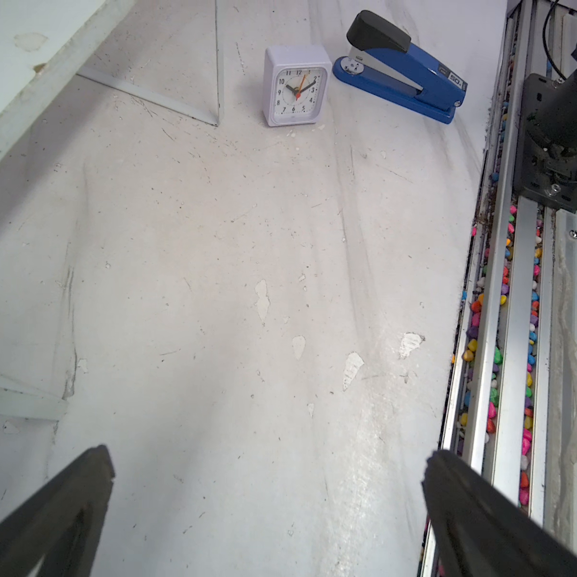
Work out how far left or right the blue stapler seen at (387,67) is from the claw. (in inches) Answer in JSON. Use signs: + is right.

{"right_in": 5.3}

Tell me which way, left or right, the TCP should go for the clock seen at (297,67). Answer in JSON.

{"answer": "right"}

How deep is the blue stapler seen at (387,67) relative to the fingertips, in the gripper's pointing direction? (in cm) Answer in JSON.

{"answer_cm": 37.9}

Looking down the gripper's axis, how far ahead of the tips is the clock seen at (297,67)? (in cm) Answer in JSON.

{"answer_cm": 29.3}

